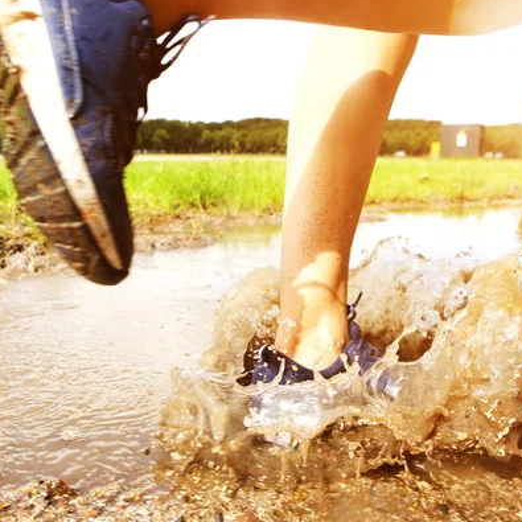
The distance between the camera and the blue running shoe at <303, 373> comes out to 87.1 cm.
